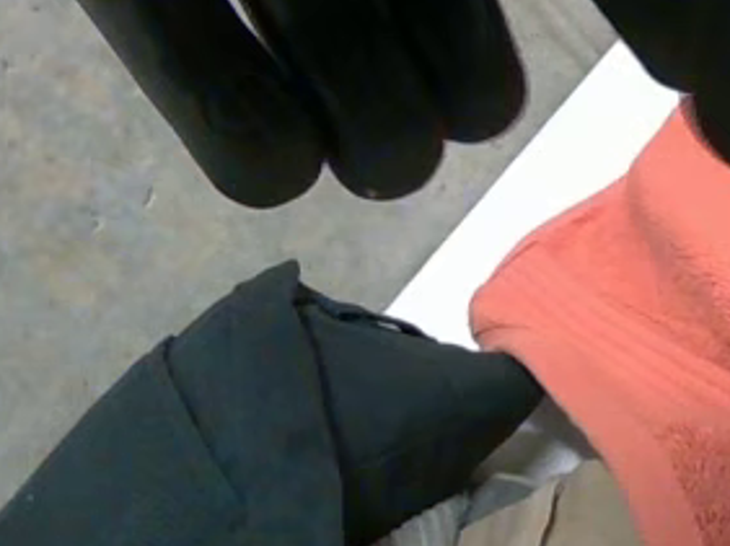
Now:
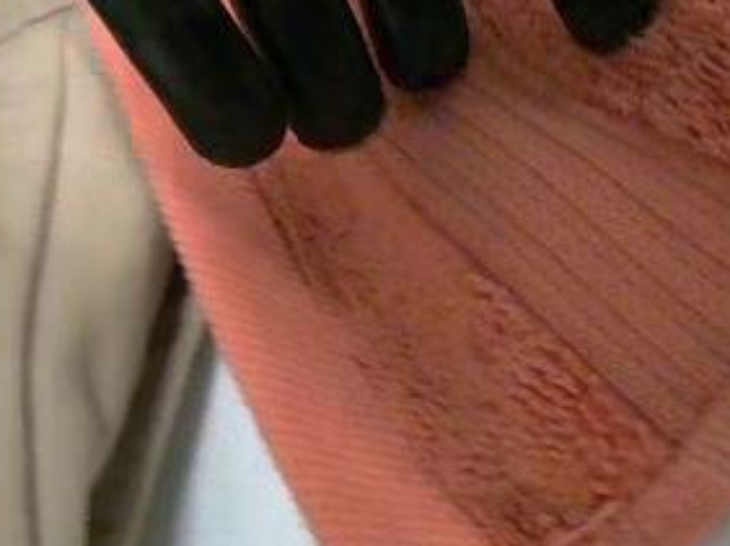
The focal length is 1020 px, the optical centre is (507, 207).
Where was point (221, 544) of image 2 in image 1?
out of view
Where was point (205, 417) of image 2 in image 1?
out of view
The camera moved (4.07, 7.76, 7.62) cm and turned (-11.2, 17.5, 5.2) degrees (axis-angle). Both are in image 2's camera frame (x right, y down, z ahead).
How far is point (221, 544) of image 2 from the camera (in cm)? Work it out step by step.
Match in image 1: out of view, so can't triangulate
Estimated depth ~ 14.1 cm
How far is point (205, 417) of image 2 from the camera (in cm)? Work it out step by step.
Match in image 1: out of view, so can't triangulate
Estimated depth ~ 15.4 cm
